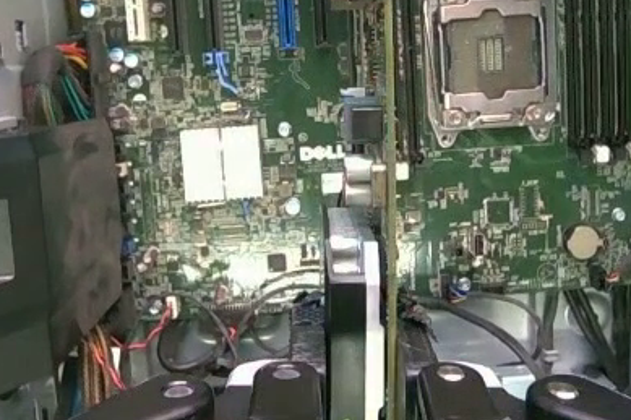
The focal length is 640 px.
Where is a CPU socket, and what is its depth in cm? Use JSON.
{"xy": [492, 52], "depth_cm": 37.3}
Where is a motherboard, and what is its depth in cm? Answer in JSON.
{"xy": [239, 80], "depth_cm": 37.2}
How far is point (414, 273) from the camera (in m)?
0.386
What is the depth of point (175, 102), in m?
0.372
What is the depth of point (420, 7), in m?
0.370
